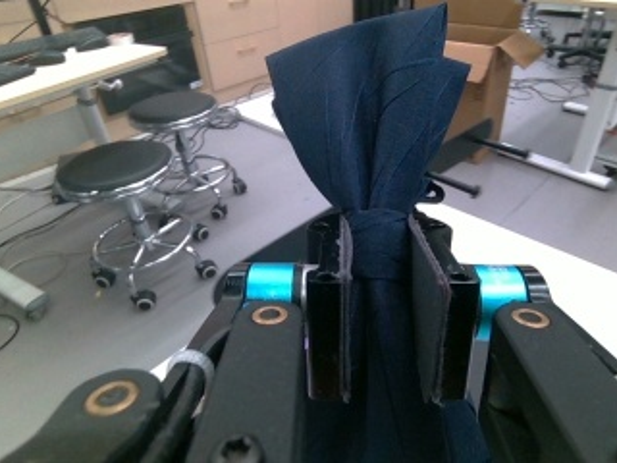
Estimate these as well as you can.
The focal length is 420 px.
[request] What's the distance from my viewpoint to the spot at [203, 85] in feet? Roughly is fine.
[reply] About 9 ft
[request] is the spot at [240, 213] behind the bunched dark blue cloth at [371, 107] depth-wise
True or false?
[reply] True
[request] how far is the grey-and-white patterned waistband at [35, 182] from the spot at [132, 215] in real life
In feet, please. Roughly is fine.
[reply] No grey-and-white patterned waistband in view
